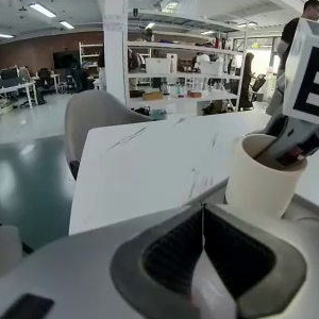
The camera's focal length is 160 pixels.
Say the depth of the cup seen at (262,177).
(A) 8 cm
(B) 14 cm
Answer:
B
How far back from the lens is the spot at (289,186)?
(A) 28 cm
(B) 13 cm
Answer:
B
Is the camera closer to the spot at (52,127) than to the spot at (199,182)?
(A) No
(B) Yes
Answer:
A
